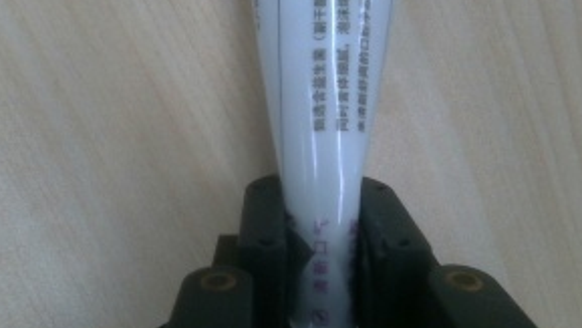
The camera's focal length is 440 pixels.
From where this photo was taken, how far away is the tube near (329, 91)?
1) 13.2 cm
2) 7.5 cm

2)

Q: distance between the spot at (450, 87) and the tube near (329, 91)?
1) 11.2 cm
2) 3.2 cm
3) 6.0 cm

3)

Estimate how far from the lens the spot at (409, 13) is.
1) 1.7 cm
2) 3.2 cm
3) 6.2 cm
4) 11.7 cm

4)

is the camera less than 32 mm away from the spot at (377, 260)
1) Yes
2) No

2)

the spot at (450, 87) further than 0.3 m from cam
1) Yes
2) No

2)

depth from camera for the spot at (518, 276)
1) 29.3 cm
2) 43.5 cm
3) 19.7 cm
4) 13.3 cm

4)

